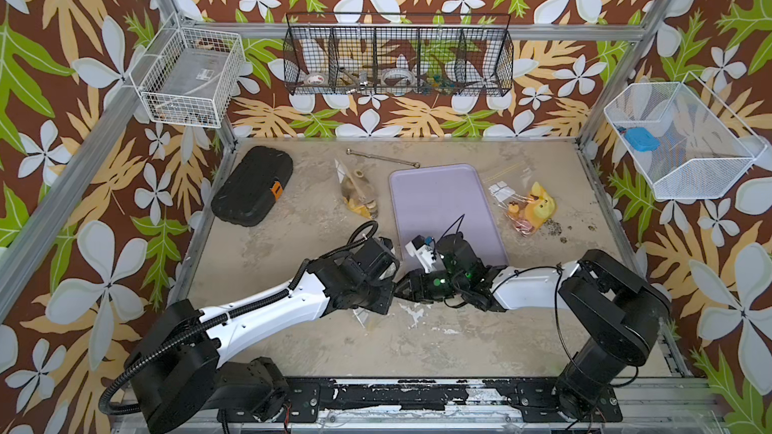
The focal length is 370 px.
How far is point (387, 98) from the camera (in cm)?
114.7
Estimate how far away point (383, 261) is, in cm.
65.9
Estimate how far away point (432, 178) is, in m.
1.123
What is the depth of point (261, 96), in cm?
113.5
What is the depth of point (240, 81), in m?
1.097
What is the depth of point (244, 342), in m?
0.470
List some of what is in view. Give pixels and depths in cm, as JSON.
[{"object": "metal rod tool", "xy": [350, 151], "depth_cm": 120.0}, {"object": "white wire basket", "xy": [189, 76], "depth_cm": 87.1}, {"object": "black base mounting rail", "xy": [287, 396], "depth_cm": 76.5}, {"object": "black hard case", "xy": [257, 180], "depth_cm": 104.8}, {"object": "blue object in basket", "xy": [640, 138], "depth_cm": 86.7}, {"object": "ziploc bag with brown items", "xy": [357, 191], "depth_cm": 91.9}]
